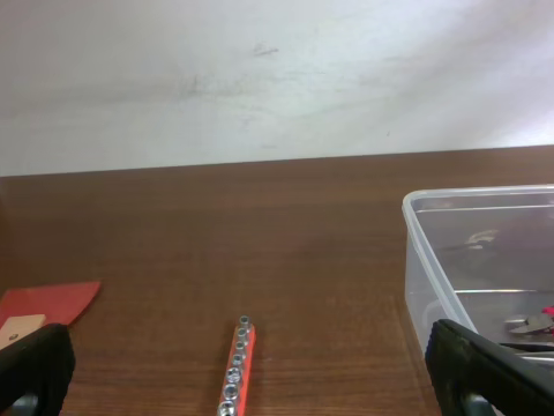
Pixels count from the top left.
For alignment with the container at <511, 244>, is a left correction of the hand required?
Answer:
Nope.
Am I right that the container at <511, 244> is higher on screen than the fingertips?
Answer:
Yep.
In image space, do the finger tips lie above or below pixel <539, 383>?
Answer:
In the picture, the finger tips are above pixel <539, 383>.
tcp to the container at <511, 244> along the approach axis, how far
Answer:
Estimated 7.3 inches.
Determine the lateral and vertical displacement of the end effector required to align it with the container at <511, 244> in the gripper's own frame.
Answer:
The gripper should go 8.2 inches to the right and 3.3 inches down.
